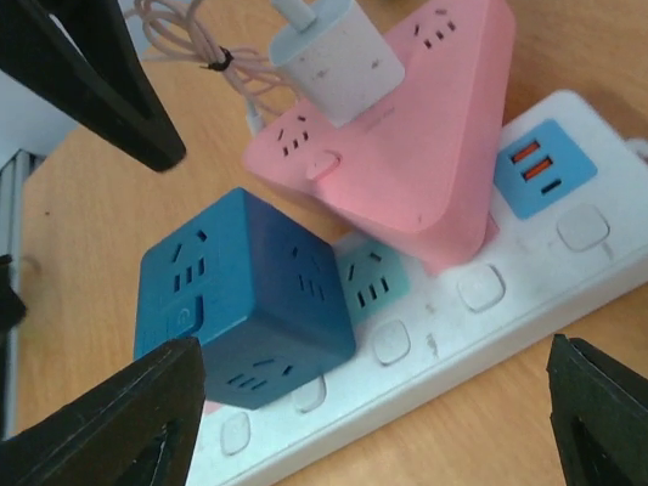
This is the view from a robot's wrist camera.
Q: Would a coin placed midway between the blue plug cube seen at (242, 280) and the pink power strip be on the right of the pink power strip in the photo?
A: no
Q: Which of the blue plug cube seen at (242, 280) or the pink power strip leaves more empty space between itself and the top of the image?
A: the blue plug cube
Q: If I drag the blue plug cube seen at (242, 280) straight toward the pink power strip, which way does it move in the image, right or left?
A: right
